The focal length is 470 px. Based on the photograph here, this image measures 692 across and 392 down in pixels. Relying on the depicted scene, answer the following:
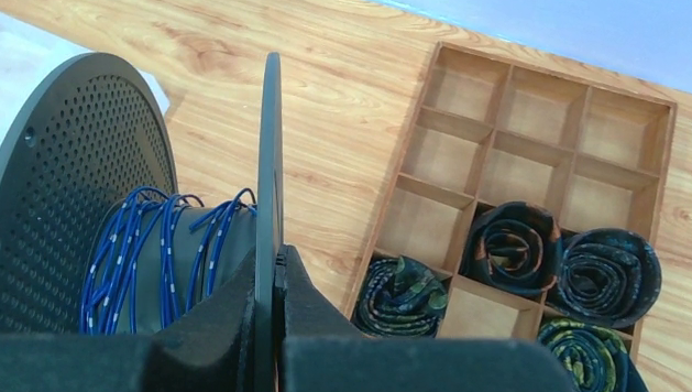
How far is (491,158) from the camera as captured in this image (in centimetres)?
56.3

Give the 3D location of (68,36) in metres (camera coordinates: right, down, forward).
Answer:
(-0.384, -0.221, 0.614)

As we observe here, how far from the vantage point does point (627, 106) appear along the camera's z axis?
556 mm

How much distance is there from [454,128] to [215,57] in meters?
0.32

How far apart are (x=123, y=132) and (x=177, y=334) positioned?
0.372ft

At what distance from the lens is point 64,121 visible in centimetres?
12.9

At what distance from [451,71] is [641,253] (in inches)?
11.11

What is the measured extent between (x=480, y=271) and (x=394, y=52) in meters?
0.30

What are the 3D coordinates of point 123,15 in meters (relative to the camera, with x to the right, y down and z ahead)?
(-0.309, -0.250, 0.624)

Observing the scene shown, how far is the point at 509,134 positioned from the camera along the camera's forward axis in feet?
1.74

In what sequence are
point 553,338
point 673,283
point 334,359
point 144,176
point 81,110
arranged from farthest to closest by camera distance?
point 673,283 > point 553,338 > point 144,176 > point 81,110 > point 334,359

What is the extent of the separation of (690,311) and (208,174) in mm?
535

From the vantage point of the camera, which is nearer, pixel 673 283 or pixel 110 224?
pixel 110 224

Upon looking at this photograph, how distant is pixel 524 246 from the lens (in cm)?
48.7

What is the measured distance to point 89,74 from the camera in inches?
5.65

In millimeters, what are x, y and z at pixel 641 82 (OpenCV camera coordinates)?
(350, -136, 601)

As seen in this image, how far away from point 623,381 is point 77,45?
69.7 cm

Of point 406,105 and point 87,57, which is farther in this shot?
point 406,105

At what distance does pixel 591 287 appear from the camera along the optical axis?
493mm

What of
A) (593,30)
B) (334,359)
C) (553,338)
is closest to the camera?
(334,359)

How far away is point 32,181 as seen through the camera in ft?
0.38

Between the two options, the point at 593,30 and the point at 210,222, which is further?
the point at 593,30

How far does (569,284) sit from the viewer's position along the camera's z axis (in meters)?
0.48
